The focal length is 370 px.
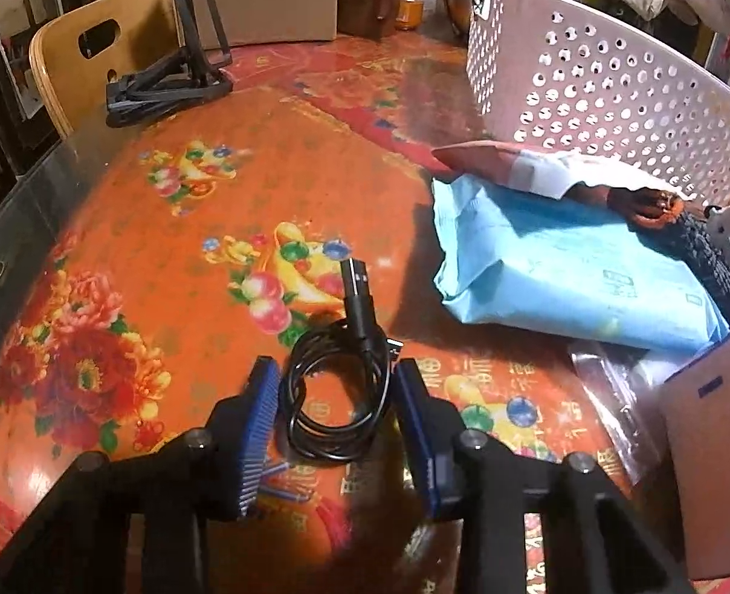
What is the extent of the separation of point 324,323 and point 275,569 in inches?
3.87

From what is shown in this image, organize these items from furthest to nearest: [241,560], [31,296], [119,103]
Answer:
[119,103], [31,296], [241,560]

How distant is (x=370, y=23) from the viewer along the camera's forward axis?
405 millimetres

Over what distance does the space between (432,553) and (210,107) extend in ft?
1.084

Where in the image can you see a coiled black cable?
(338, 391)

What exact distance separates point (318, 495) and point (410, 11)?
59.8 centimetres

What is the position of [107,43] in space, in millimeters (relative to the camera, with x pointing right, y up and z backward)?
(-383, 380, -360)

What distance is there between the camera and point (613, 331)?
123 millimetres

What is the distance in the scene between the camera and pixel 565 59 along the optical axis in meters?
0.170

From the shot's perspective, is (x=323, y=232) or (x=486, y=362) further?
(x=323, y=232)

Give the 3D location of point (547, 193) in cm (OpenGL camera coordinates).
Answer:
(7.1, 3.8, -12.6)

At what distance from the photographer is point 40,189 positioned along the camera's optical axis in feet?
0.640

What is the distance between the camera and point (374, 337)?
0.126 meters

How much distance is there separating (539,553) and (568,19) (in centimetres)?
26.1

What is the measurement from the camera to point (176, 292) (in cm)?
15.4

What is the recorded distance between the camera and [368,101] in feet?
0.922

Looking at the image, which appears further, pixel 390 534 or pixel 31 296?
pixel 31 296

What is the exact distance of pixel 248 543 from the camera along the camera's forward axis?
9.9cm
